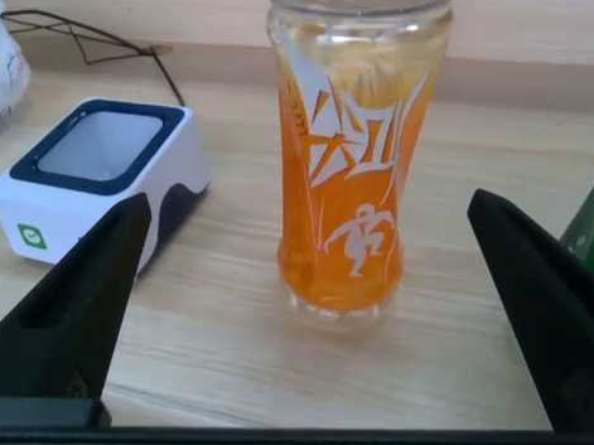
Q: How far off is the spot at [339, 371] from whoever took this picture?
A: 22.3 centimeters.
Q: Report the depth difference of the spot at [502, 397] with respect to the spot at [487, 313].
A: -3.5 centimeters.
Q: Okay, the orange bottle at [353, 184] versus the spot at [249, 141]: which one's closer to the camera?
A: The orange bottle at [353, 184].
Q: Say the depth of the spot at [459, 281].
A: 26.3 centimeters.
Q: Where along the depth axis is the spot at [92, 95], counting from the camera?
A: 48.5 centimeters.
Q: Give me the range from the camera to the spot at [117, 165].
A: 25.8 centimeters.
